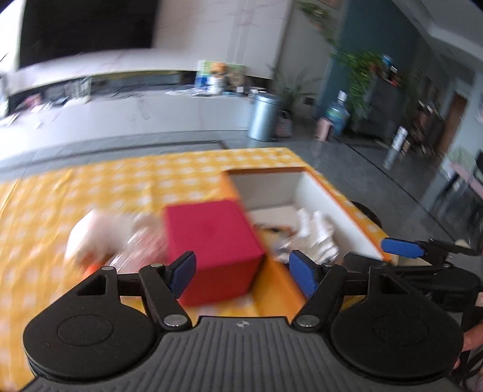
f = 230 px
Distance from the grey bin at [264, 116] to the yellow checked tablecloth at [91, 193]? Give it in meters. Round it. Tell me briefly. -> I get 1.6 m.
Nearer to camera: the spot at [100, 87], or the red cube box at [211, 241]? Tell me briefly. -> The red cube box at [211, 241].
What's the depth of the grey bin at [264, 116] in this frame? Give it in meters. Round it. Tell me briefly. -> The depth is 1.8 m.
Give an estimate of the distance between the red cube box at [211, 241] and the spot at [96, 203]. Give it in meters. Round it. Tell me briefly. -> Somewhere around 0.3 m.
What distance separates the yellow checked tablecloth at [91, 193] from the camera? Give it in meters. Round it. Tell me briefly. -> 0.4 m from the camera.
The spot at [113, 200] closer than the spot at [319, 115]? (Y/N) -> Y.
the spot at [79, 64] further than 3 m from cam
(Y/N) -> N.
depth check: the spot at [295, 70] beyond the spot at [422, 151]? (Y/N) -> N.
